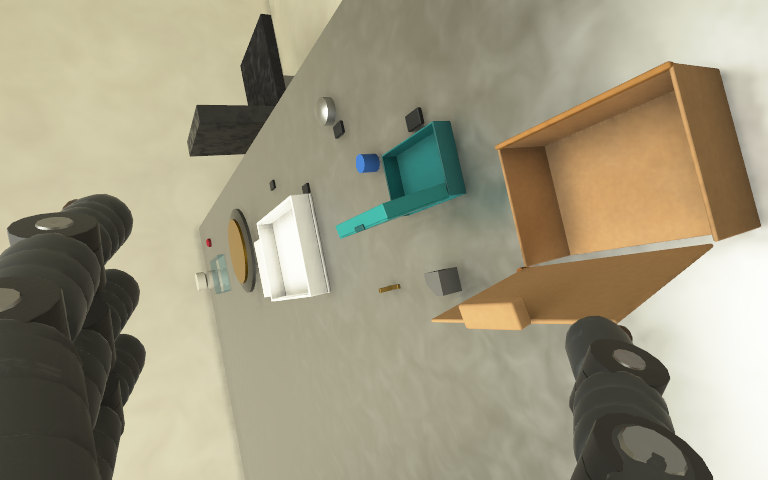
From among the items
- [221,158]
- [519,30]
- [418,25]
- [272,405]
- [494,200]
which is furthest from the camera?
[221,158]

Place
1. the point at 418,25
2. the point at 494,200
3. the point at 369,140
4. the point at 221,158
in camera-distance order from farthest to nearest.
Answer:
the point at 221,158
the point at 369,140
the point at 418,25
the point at 494,200

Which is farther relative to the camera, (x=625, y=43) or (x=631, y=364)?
(x=625, y=43)

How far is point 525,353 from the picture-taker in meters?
0.52

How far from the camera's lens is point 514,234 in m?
0.50

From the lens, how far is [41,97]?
7.832 feet

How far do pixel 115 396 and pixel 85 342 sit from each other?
0.03 m

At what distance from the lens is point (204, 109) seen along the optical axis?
181.0 centimetres

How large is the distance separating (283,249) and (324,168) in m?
0.39

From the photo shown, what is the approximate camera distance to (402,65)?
639 mm

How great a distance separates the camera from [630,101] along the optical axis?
0.34 m

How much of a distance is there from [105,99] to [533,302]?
299.2 cm

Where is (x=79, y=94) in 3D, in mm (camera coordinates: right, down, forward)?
(-1770, -846, 2479)

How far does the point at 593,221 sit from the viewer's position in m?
0.41

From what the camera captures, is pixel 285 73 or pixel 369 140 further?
pixel 285 73

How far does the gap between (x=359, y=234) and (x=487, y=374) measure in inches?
14.74

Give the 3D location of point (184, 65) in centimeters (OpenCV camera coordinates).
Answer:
(-130.8, -114.4, 279.6)

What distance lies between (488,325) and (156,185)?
2.77 metres

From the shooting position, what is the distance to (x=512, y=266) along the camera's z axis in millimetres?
513

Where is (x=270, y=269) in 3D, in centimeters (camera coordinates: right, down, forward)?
(-33.8, 8.8, 127.1)

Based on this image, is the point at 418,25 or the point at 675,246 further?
the point at 418,25

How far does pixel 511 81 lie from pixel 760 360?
338mm

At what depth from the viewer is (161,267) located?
8.350ft
